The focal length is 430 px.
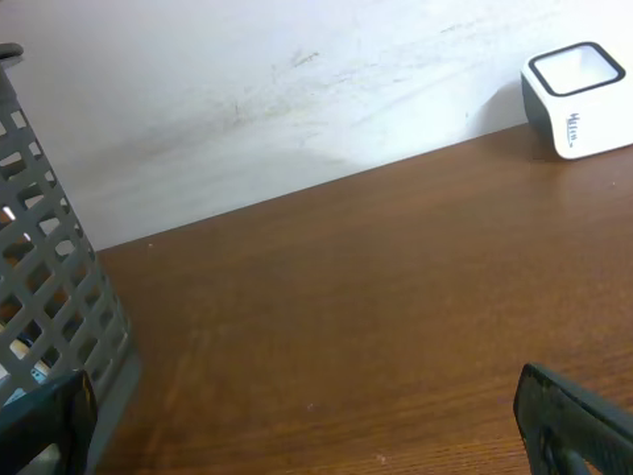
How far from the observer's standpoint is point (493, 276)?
1.180 ft

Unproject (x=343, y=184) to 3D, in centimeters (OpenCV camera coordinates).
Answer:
(3.8, -7.7, 61.6)

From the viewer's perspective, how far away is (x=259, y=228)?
23.08 inches

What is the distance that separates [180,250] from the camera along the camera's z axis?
2.017 feet

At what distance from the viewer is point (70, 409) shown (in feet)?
0.279

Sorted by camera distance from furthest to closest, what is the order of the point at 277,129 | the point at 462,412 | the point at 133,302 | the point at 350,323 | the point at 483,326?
the point at 277,129 → the point at 133,302 → the point at 350,323 → the point at 483,326 → the point at 462,412

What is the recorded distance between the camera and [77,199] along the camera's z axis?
679mm

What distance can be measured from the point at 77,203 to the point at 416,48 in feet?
1.852

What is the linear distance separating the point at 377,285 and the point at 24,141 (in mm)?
312

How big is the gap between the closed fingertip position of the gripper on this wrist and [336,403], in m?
0.226

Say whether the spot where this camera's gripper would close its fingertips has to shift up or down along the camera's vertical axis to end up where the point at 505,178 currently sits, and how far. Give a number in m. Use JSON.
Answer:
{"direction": "up", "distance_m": 0.100}

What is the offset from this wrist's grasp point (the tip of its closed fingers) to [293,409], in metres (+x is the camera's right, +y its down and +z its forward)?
(-0.014, 0.092, 0.217)

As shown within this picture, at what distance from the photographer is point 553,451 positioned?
8.2cm

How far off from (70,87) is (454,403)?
2.038ft

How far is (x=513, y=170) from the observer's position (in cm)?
49.0

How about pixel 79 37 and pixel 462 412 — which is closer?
pixel 462 412

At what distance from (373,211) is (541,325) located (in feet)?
0.826

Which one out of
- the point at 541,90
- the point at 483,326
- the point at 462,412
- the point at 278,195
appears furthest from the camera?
the point at 278,195

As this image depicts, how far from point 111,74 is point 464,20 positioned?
467 millimetres

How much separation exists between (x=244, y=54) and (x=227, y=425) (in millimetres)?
450

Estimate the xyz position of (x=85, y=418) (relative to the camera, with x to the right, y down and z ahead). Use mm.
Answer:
(-50, 39, 91)

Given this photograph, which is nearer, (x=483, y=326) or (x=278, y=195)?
(x=483, y=326)

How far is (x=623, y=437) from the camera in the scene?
0.219 ft

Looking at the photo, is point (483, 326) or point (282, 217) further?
point (282, 217)

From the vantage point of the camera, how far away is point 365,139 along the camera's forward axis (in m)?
0.609

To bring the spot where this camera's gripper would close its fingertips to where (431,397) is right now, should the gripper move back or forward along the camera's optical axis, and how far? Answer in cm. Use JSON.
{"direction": "forward", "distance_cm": 18.8}

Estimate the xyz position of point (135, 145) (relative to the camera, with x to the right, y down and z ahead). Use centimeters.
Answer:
(-26.9, -13.6, 62.8)
